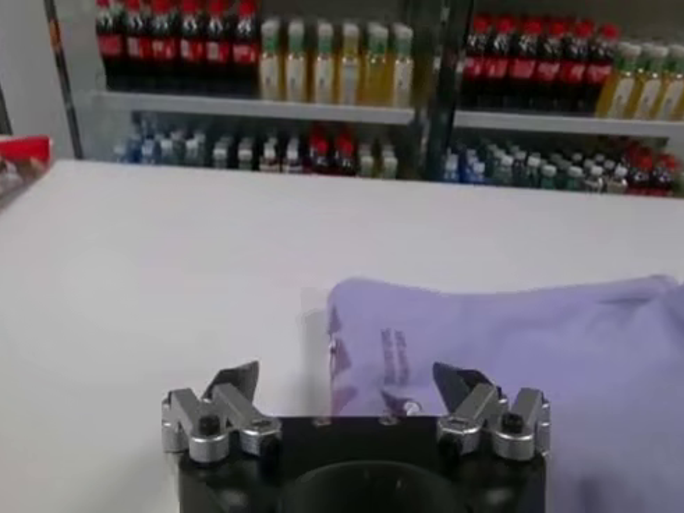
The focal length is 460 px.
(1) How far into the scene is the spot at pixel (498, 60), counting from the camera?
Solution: The depth is 128.2 cm.
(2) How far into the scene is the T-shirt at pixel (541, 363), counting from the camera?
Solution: The depth is 30.6 cm.
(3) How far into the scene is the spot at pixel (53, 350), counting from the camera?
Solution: The depth is 28.2 cm.
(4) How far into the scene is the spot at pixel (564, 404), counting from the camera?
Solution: The depth is 27.7 cm.
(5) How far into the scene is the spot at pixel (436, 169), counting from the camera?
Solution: The depth is 130.9 cm.
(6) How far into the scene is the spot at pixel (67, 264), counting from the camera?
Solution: The depth is 36.6 cm.
